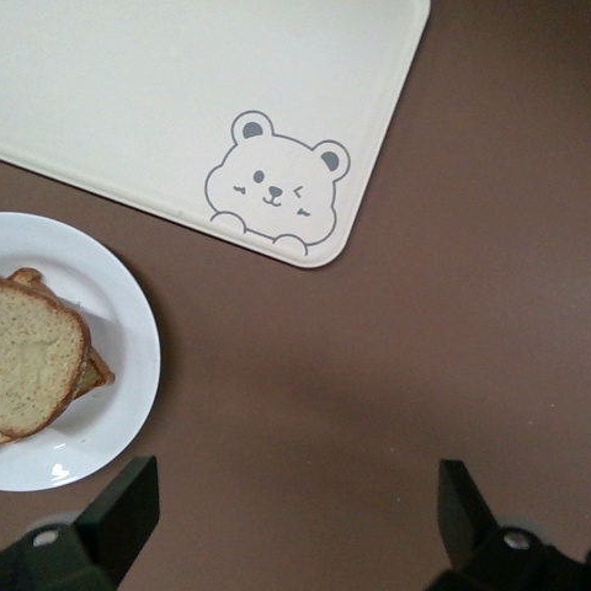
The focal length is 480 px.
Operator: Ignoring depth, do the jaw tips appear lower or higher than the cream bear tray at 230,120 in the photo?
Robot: lower
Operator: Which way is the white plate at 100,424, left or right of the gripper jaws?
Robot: left
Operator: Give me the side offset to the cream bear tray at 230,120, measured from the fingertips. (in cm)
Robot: left 7 cm
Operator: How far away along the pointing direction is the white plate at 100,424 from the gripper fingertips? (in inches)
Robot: 9 in
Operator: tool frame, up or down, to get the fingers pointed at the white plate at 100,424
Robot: down
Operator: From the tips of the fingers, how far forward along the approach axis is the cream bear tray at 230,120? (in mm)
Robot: 263 mm
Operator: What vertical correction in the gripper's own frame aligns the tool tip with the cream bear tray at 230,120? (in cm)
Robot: up 18 cm
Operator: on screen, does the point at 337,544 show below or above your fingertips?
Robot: below
